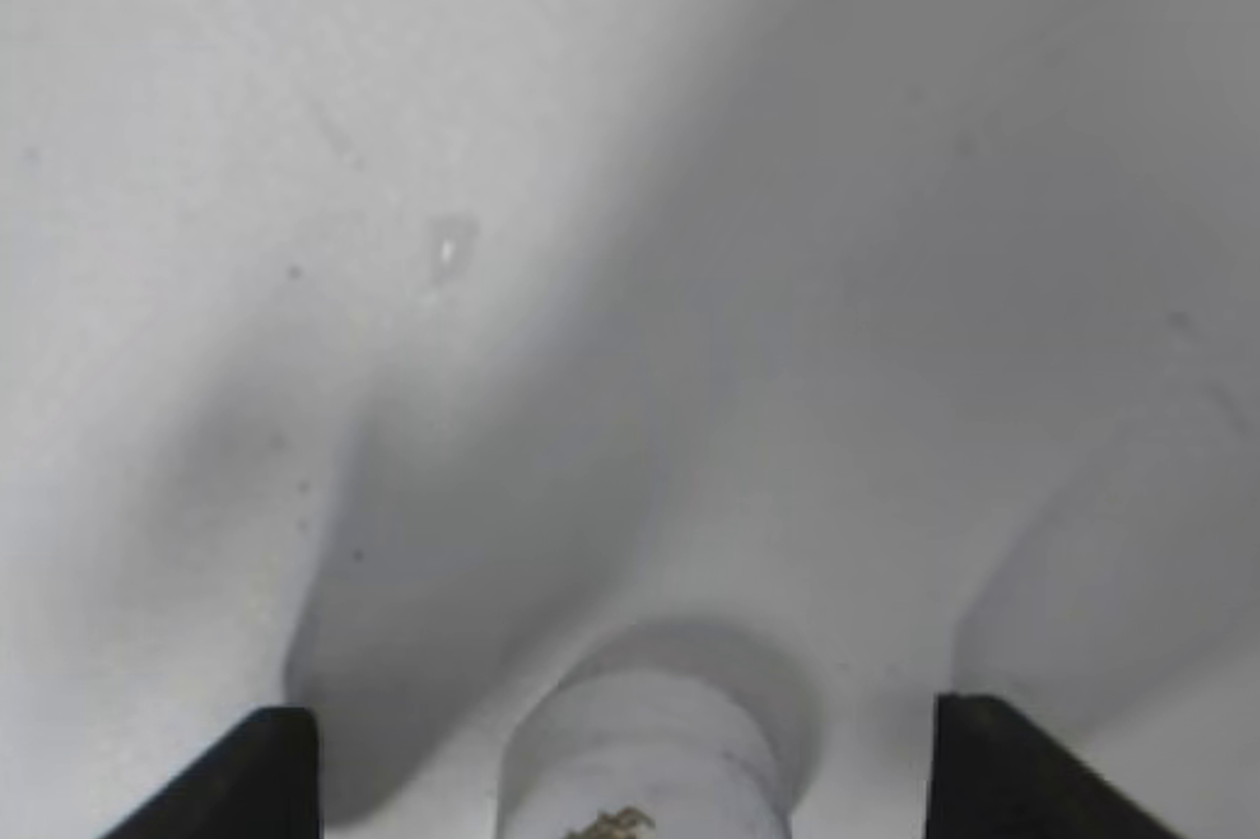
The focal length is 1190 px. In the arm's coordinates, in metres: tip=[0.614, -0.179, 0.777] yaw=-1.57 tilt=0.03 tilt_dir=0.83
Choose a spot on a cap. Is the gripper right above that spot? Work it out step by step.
Cap: pixel (647, 828)
Where the gripper would land: (629, 792)
Error right in the image: about 0.001 m
Error up in the image: about 0.006 m (measured in the arm's xy plane; from this camera angle, the point appears below the landing spot)
Image right, in the arm's axes = (cos(yaw), sin(yaw)) = (cos(-1.57), sin(-1.57)) = (0.001, -1.000)
Image up, in the arm's axes = (-sin(yaw), cos(yaw)) = (1.000, 0.001)
Move = error right * image right + error up * image up = 0.001 * (0.001, -1.000) + 0.006 * (1.000, 0.001) = (0.006, -0.001) m
Goal = tip + move = (0.614, -0.179) + (0.006, -0.001) = (0.620, -0.180) m
Length of the move = sqrt(0.006^2 + (-0.001)^2) = 0.006 m
Lined up (within 0.02 m)? 0.006 < 0.02, so yes
